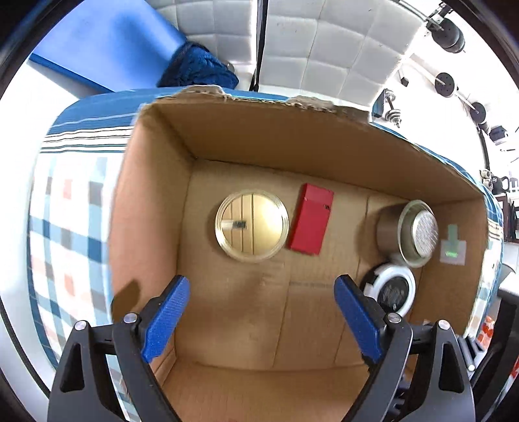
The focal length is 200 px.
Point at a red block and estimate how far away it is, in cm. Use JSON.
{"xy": [314, 207], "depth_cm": 19.5}
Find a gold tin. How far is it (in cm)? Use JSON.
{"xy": [251, 223], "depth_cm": 17.0}
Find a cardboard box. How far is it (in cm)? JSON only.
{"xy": [262, 345], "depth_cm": 19.6}
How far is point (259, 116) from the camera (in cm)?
10.7
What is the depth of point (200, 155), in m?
0.186
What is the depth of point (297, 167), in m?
0.187
